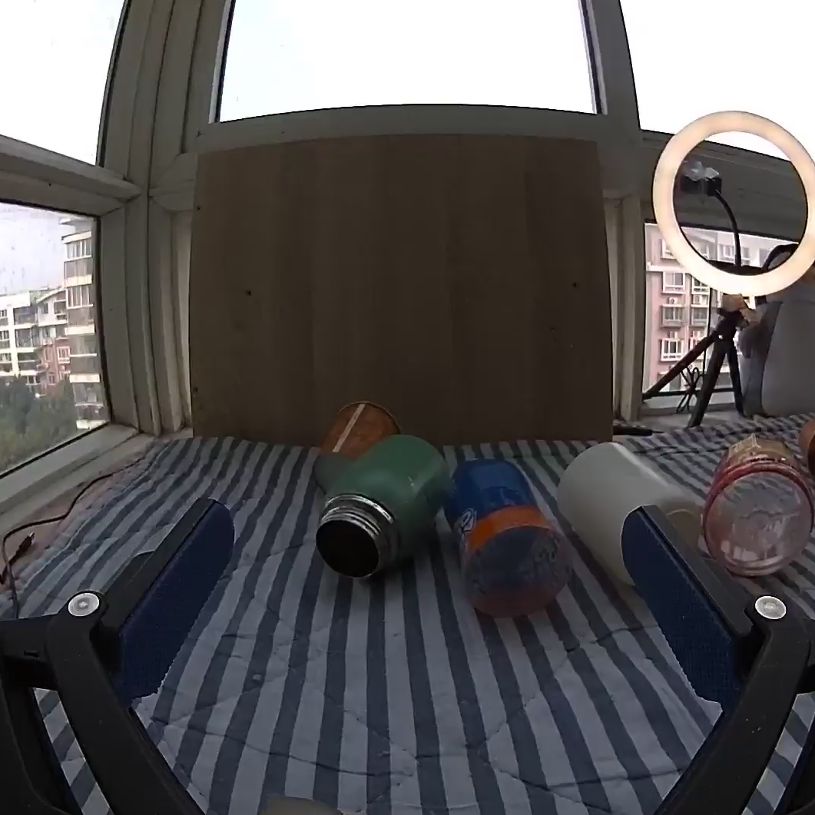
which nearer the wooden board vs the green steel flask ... The green steel flask.
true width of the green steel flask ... 74 mm.
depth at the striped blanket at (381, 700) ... 183 mm.
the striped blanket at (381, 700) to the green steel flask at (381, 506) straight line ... 130 mm.
